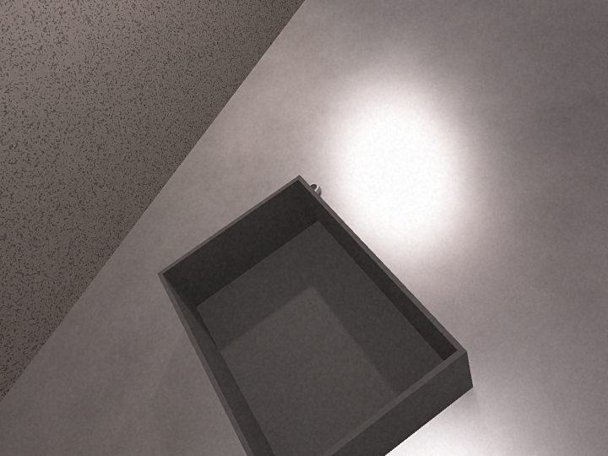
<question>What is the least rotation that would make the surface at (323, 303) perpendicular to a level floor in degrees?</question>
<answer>90</answer>
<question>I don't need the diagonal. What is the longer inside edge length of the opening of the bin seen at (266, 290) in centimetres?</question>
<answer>21</answer>
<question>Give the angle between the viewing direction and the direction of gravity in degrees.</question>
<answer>41</answer>
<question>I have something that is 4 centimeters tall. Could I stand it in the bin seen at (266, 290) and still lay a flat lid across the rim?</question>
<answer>Yes</answer>
